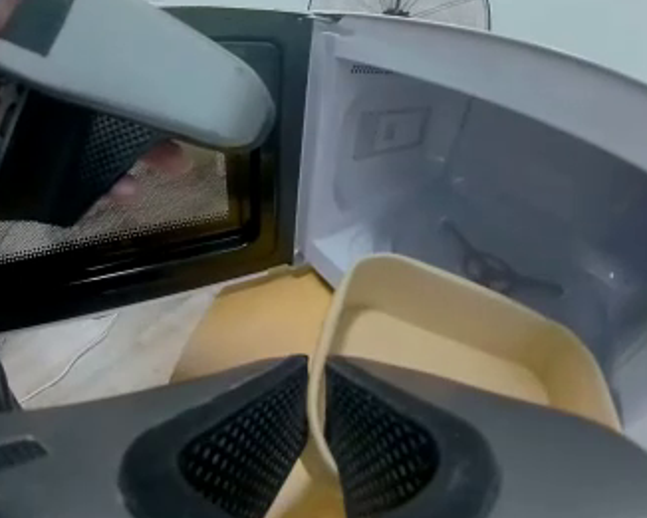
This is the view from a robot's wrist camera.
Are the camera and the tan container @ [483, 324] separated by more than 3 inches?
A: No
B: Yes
B
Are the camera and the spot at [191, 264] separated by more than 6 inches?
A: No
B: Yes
B
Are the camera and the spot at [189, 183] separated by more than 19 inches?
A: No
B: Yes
A
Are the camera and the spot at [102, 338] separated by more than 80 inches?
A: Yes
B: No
B
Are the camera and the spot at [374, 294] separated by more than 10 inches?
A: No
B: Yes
A
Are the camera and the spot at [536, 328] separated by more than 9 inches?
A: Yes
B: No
B
